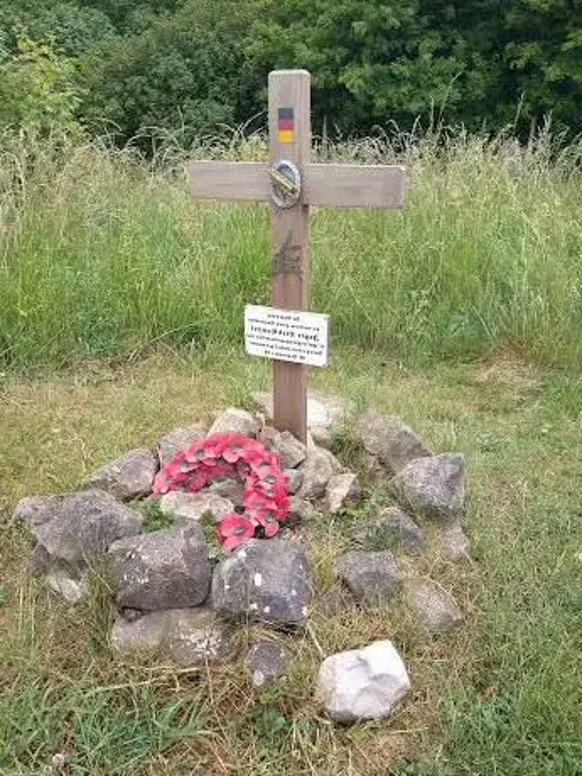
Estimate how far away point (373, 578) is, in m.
2.42
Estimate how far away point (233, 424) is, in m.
3.13
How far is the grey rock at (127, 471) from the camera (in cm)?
289.8
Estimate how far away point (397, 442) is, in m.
3.04
